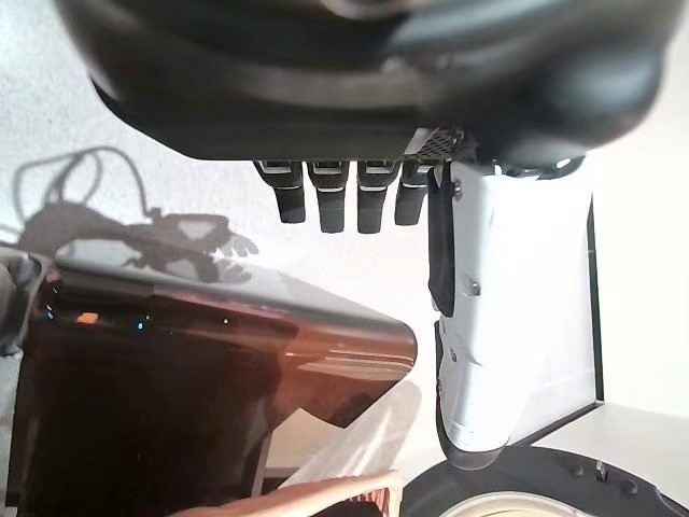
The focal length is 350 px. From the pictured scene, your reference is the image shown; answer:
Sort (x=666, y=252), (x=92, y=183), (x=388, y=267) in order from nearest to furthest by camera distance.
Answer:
1. (x=92, y=183)
2. (x=388, y=267)
3. (x=666, y=252)

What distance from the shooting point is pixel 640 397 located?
132.3 cm

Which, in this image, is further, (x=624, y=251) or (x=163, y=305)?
(x=624, y=251)

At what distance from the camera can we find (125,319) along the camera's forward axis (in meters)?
0.193

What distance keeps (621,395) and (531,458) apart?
127.5 cm

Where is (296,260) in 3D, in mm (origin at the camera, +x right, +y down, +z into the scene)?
(-108, 15, 657)

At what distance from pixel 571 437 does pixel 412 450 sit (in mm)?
709

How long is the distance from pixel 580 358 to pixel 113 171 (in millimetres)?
1647

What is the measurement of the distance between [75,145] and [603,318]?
176.5 centimetres

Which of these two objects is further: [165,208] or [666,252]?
[666,252]

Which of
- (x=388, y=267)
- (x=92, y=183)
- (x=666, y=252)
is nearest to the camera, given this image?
(x=92, y=183)

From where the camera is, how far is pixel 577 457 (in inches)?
17.36

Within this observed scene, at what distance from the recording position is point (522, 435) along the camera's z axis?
44.53 inches

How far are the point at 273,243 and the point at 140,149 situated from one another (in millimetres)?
247

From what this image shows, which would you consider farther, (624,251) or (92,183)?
(624,251)

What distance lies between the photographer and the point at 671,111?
124.8cm

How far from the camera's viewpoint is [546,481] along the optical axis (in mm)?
418

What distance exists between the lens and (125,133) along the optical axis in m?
0.494

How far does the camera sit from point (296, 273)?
65.7cm

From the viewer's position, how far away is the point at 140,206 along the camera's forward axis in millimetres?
503

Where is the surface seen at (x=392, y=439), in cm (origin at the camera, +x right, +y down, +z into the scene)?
(8.8, 42.8, 79.0)

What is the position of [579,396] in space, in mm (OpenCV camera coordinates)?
(903, 579, 1383)

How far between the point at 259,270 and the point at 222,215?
113mm
